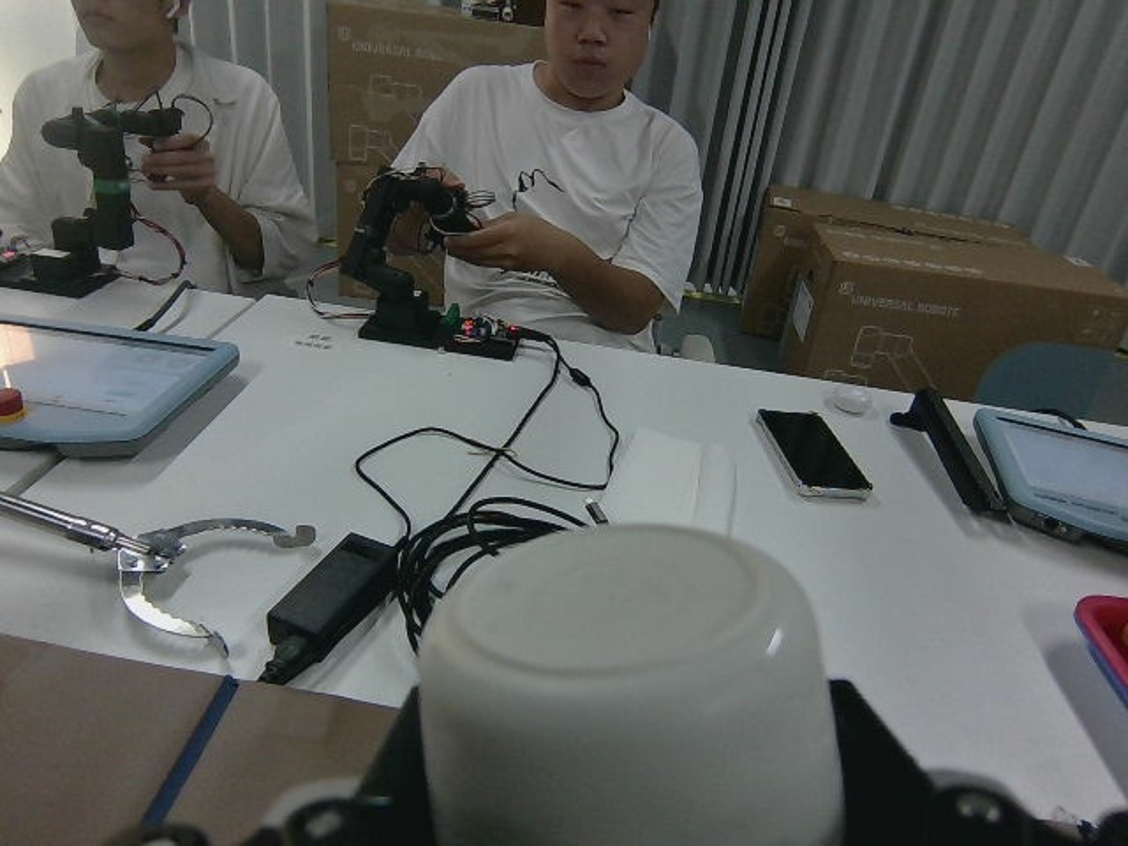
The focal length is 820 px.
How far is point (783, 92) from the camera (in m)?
2.96
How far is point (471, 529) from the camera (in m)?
0.70
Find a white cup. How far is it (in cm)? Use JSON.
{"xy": [624, 691], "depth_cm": 9.7}
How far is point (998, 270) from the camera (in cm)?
248.2
